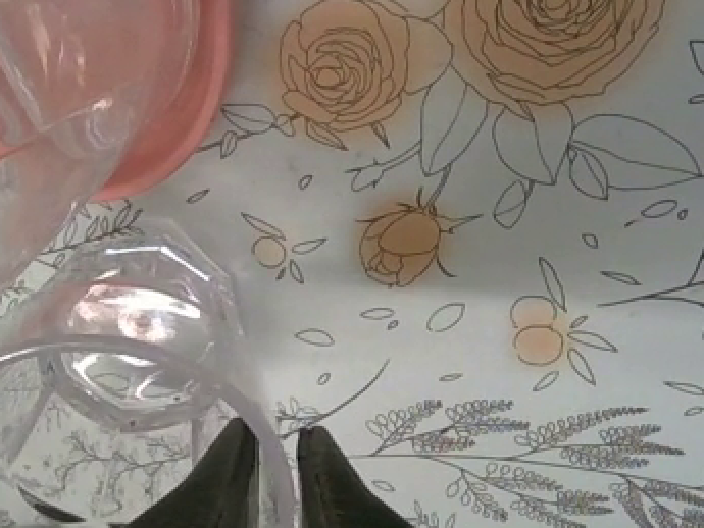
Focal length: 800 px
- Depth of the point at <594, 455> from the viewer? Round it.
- 19 centimeters
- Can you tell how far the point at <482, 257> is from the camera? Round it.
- 18 centimeters
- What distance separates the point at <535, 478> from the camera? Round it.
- 19 centimeters
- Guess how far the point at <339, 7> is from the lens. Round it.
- 16 centimeters
